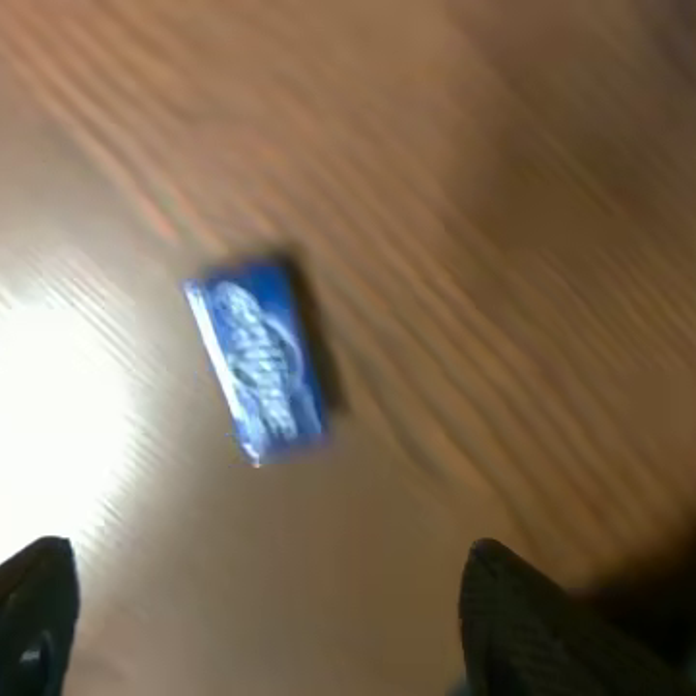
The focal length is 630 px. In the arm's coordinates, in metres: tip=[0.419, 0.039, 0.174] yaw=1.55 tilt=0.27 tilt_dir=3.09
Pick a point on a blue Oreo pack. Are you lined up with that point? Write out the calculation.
Blue Oreo pack: pixel (244, 308)
Going straight down, the gripper lands at: (259, 355)
Gap right in the image ≈ -0.006 m
Gap up in the image ≈ 0.019 m
Image right, in the arm's axes = (cos(yaw), sin(yaw)) = (cos(1.55), sin(1.55)) = (0.021, 1.000)
Image up, in the arm's axes = (-sin(yaw), cos(yaw)) = (-1.000, 0.021)
Move = gap right × image right + gap up × image up = -0.006 × (0.021, 1.000) + 0.019 × (-1.000, 0.021) = (-0.019, -0.006) m
Goal = tip + move = (0.419, 0.039) + (-0.019, -0.006) = (0.400, 0.033) m
Distance to move = √((-0.019)² + (-0.006)²) = 0.01992 m
Lined up (within 0.02 m)? 0.01992 < 0.02, so yes
